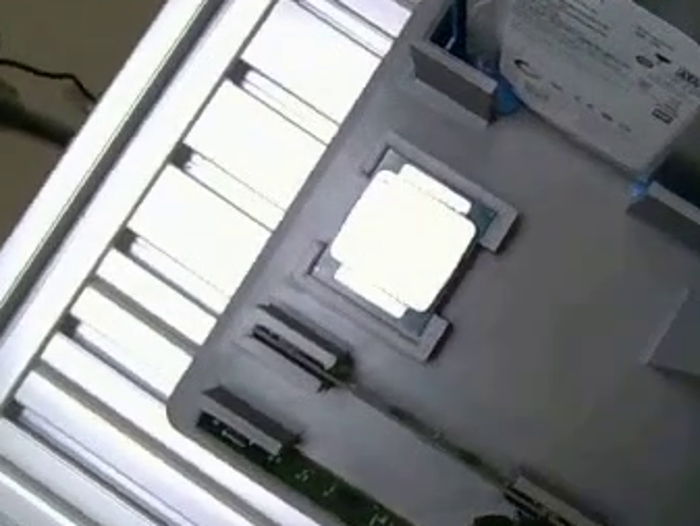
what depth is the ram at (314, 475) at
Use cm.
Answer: 29.4 cm
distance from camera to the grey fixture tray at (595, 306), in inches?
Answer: 11.5 in
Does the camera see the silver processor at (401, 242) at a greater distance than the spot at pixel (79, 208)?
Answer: no
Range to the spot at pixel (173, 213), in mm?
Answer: 329 mm
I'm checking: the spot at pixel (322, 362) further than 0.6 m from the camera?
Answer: no
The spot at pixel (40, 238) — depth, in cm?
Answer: 33.3 cm
